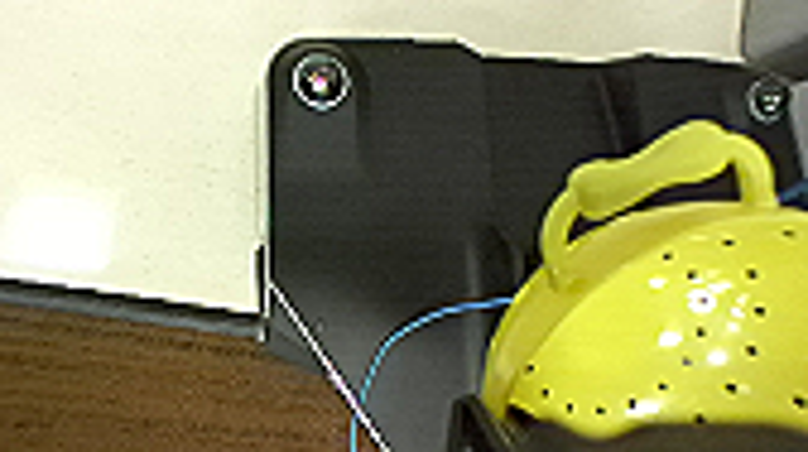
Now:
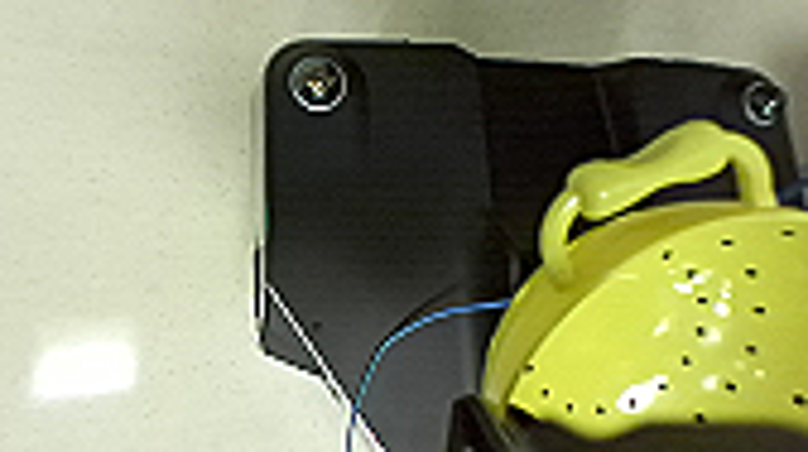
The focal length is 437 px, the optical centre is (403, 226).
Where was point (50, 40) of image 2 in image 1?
out of view
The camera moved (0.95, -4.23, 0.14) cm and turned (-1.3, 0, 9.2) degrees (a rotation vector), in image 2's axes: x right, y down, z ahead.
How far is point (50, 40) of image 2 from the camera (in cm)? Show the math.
In image 1: out of view, so can't triangulate
Estimated depth ≈ 67.2 cm
